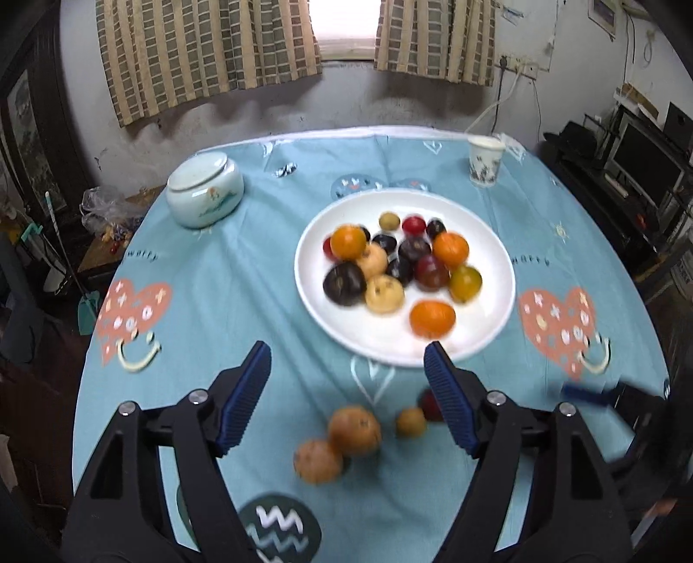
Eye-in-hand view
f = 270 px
**Question:** Say the depth of point x=475, y=333.
Options: 120 mm | 245 mm
**Answer:** 245 mm

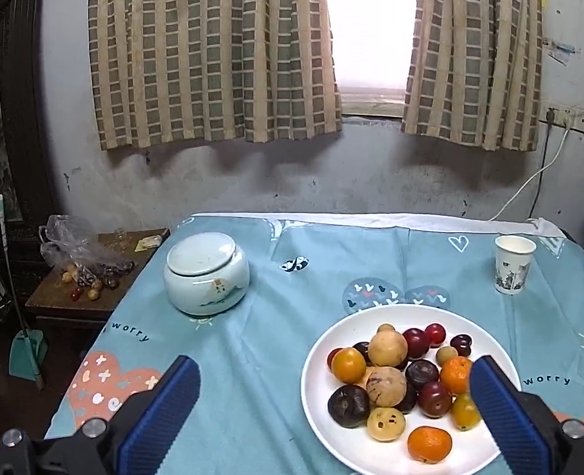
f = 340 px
**Question:** Say the depth of point x=554, y=447.
Options: 24 mm | 50 mm
**Answer:** 50 mm

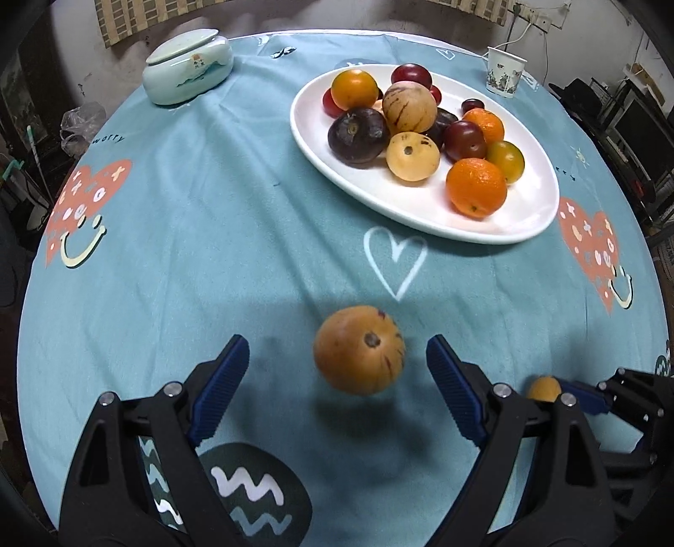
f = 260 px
**Question:** Say the depth of point x=265, y=156.
Options: 416 mm | 610 mm | 194 mm | 284 mm
**Answer:** 194 mm

